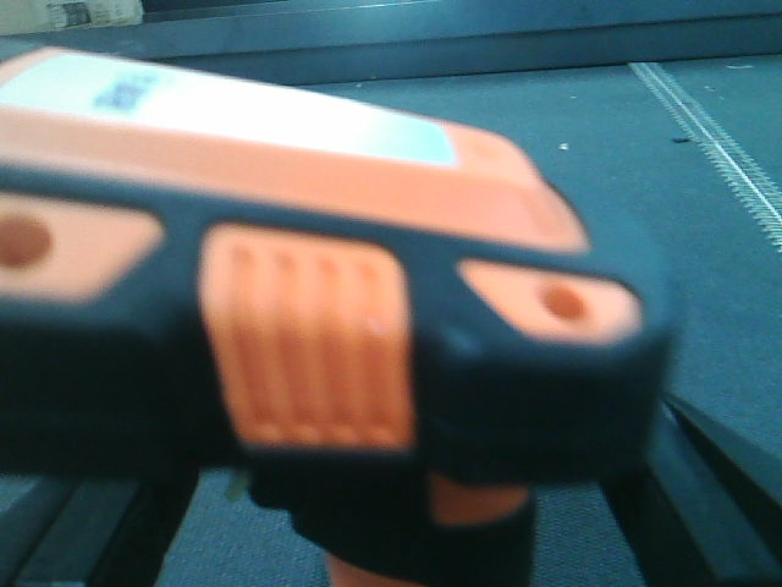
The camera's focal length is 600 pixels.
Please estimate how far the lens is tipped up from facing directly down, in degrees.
roughly 54°

